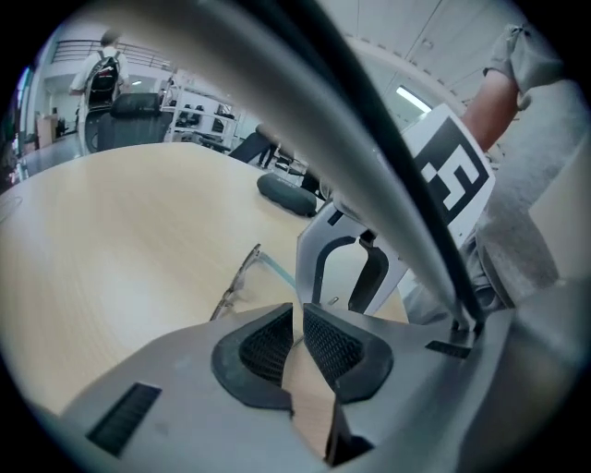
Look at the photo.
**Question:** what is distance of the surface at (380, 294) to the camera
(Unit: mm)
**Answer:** Around 125 millimeters.

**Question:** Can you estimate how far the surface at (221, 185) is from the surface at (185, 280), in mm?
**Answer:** About 267 millimeters apart.

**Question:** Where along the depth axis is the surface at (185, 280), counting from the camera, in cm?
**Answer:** Depth: 11.5 centimeters.

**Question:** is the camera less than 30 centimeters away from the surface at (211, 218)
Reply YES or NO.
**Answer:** YES

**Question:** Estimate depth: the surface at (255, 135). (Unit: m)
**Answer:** 1.372 meters from the camera.

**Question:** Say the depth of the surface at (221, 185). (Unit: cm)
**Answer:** Its depth is about 30.6 centimeters.

